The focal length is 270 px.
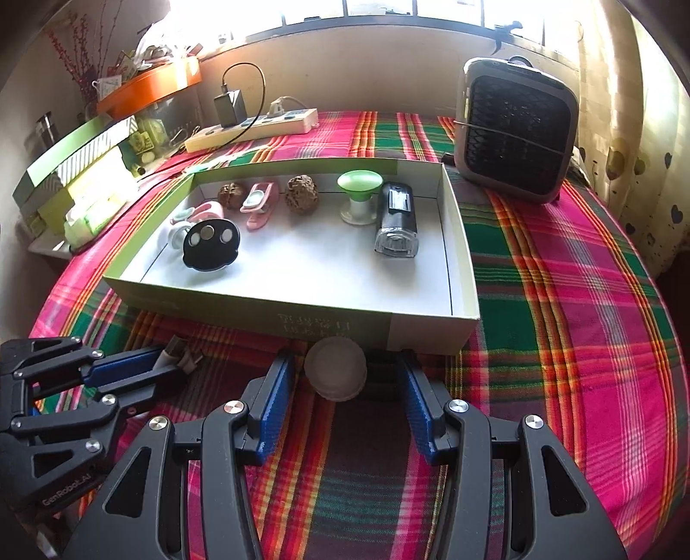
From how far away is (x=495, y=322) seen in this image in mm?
134

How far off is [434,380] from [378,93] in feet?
1.842

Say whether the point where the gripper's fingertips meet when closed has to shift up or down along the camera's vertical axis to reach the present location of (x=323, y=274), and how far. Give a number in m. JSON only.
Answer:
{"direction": "up", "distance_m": 0.046}

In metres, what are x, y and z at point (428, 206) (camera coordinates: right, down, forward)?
(0.069, -0.068, 0.202)

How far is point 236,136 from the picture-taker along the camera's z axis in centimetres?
36.9

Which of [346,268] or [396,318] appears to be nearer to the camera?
[396,318]

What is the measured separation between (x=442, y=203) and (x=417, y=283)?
0.074 meters

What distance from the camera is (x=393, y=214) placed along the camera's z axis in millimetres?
164

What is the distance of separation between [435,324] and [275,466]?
3.75 inches

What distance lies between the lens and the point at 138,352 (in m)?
0.113

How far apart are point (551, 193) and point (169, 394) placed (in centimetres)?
32.9

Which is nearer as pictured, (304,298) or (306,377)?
(306,377)

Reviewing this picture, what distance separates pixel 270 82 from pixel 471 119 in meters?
0.498

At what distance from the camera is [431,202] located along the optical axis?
20.5cm

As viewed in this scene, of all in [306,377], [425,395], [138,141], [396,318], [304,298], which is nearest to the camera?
[425,395]

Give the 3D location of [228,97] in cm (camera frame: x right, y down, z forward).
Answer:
(-19.5, -32.5, 33.2)

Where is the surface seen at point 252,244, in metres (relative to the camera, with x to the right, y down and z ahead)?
(-0.069, -0.034, 0.190)

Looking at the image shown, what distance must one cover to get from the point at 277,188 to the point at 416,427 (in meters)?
0.208

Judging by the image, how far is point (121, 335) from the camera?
148 millimetres

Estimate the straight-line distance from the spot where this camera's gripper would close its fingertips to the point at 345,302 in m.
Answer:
0.036

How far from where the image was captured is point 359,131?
0.345m

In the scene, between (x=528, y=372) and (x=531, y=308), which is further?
(x=531, y=308)

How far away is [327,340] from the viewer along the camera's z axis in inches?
4.66

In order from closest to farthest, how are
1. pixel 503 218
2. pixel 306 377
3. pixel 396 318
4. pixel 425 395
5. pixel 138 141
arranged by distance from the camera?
pixel 425 395, pixel 396 318, pixel 306 377, pixel 503 218, pixel 138 141

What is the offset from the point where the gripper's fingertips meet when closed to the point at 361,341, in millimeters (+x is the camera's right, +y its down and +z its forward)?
(7, -11, -5)

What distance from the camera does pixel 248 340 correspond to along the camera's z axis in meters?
0.141

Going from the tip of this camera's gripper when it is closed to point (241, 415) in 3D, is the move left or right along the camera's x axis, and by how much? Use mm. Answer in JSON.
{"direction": "left", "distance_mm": 32}
